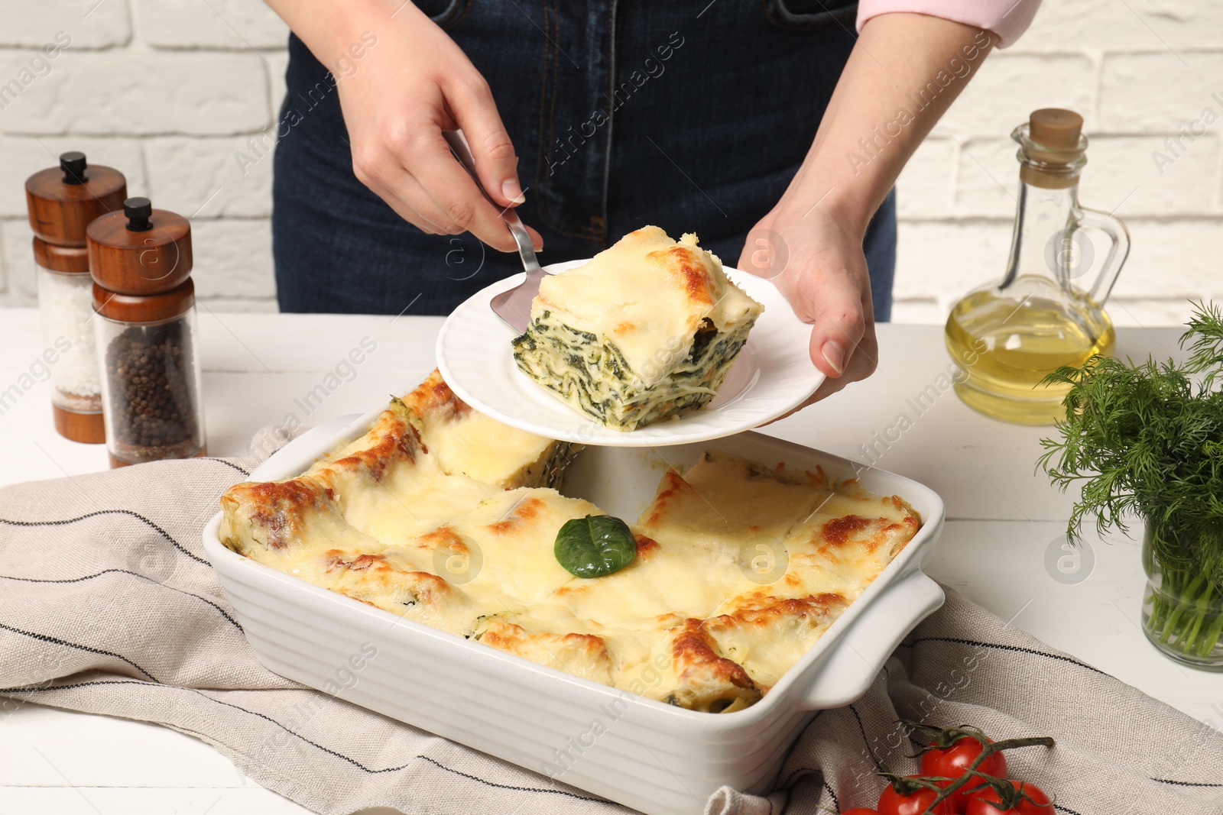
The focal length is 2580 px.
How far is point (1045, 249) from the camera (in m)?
1.41
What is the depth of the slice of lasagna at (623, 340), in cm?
122.7
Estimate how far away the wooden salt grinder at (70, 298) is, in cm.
138.4
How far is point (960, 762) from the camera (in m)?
1.15
